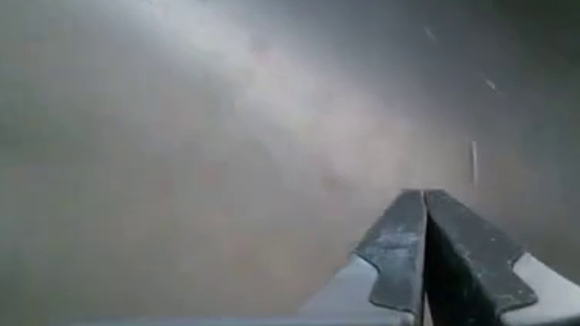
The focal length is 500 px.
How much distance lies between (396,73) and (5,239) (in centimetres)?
26.3

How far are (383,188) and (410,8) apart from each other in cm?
9.9

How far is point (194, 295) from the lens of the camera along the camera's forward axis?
0.968ft

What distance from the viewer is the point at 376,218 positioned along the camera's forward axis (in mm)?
260

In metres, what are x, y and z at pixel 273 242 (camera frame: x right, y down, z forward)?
(-0.007, 0.043, 0.280)

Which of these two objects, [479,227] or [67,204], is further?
[67,204]

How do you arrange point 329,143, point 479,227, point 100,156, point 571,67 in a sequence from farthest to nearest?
1. point 100,156
2. point 329,143
3. point 571,67
4. point 479,227

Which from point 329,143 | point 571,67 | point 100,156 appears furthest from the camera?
point 100,156

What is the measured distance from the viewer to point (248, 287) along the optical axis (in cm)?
28.3

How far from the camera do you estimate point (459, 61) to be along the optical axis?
0.250 meters

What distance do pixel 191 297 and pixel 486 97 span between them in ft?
0.632

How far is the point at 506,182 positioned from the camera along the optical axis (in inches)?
9.33

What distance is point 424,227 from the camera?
8.2 cm

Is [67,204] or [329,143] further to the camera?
[67,204]

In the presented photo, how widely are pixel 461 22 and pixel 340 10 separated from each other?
2.69 inches

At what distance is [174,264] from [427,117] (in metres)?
0.163

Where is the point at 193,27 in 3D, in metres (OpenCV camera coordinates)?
(-0.057, -0.082, 0.313)

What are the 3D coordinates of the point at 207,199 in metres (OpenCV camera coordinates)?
(-0.045, 0.020, 0.298)

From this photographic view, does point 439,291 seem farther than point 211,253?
No

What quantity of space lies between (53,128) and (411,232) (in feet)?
1.030

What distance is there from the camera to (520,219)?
0.233m

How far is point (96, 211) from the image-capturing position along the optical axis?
1.067 feet

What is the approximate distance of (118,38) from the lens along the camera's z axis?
33.3cm
